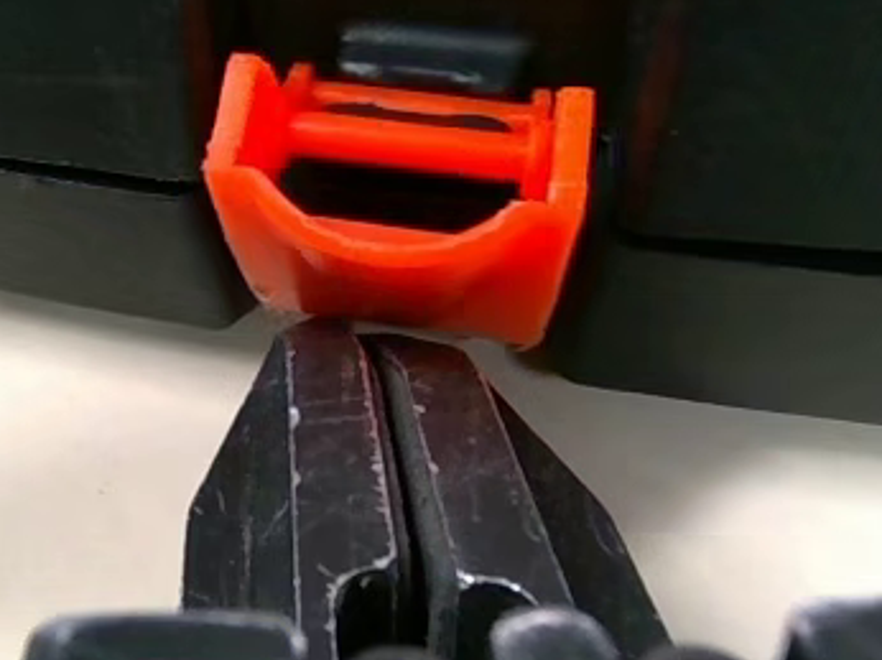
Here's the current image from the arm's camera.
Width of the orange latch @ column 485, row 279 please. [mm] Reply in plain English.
Measured across, the orange latch @ column 485, row 279 comes to 19 millimeters.
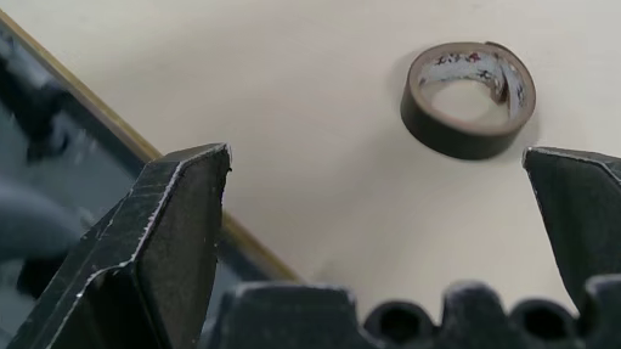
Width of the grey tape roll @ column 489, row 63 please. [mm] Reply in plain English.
Measured across, the grey tape roll @ column 489, row 63 comes to 52 millimeters.
